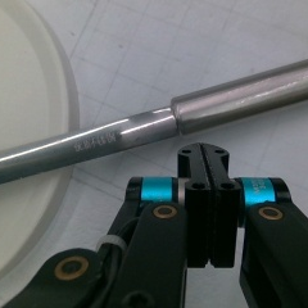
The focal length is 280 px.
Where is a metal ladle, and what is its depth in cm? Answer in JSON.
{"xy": [158, 126], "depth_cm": 14.2}
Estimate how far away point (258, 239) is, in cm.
6.3
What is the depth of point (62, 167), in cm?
14.5
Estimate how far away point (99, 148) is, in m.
0.141
